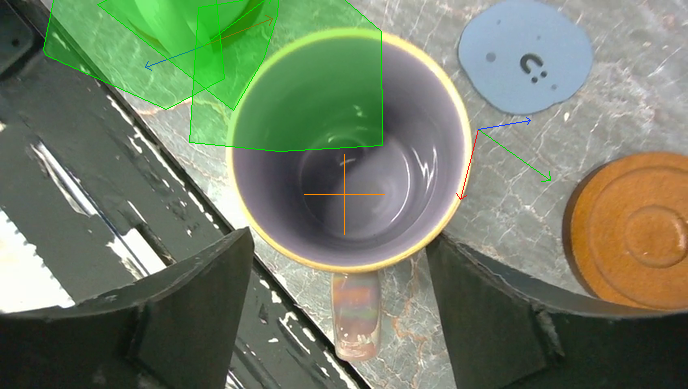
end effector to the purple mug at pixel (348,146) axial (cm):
6
